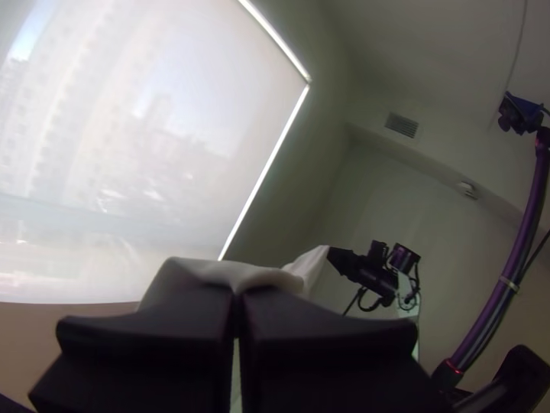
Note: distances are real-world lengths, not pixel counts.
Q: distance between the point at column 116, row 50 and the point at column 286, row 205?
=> roughly 1336 millimeters
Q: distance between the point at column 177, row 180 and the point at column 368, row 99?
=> roughly 1509 millimeters
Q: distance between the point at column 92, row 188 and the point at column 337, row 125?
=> roughly 1558 millimeters
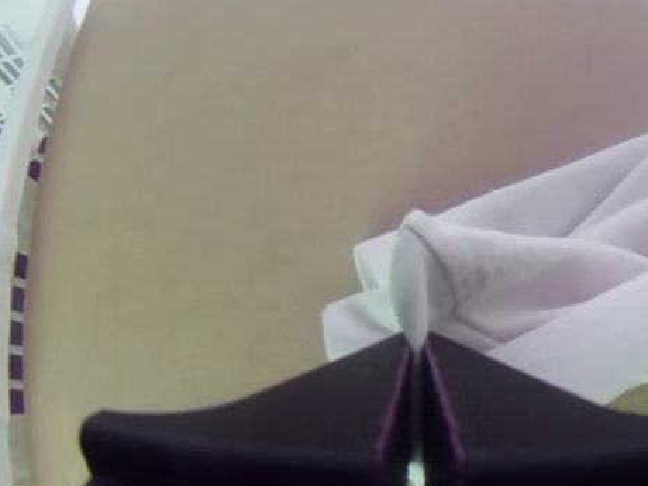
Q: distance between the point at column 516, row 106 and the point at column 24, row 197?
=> roughly 282 millimeters
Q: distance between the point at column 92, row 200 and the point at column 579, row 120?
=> roughly 270 millimeters
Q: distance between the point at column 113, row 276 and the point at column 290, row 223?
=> roughly 97 millimeters
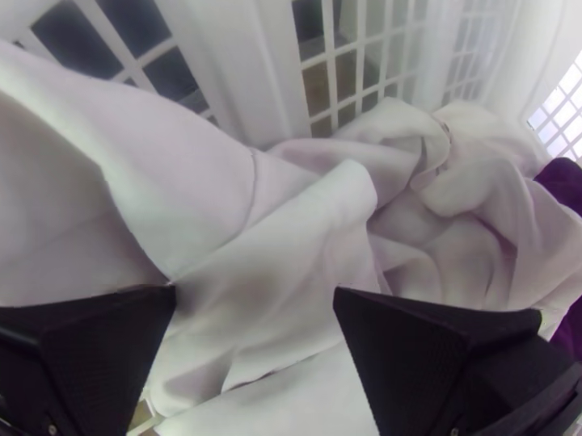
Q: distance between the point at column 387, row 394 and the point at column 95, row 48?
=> roughly 144 millimeters
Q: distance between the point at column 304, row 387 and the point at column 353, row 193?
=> roughly 96 millimeters
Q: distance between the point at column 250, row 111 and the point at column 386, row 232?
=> roughly 121 millimeters
